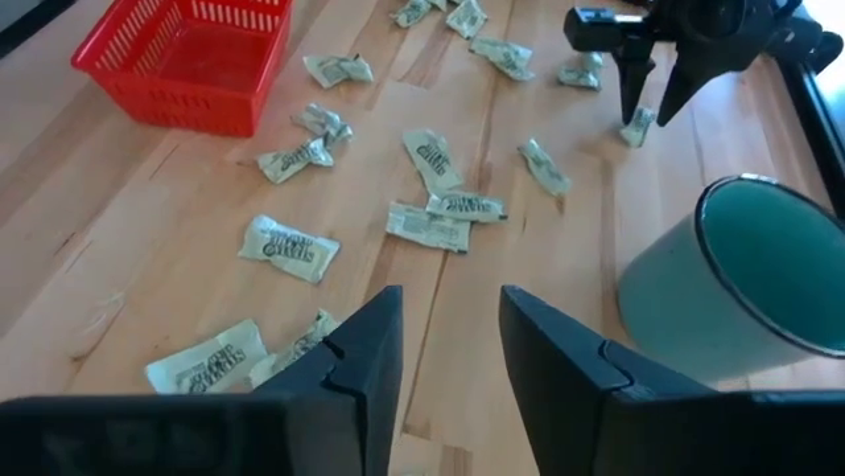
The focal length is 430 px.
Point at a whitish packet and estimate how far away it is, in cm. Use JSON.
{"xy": [300, 253], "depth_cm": 28.2}
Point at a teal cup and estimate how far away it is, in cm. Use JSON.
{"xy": [732, 290], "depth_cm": 21.6}
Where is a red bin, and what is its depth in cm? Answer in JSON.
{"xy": [180, 57], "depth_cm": 35.5}
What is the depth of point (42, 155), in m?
0.289
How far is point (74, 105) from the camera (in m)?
0.314
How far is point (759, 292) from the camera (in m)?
0.285
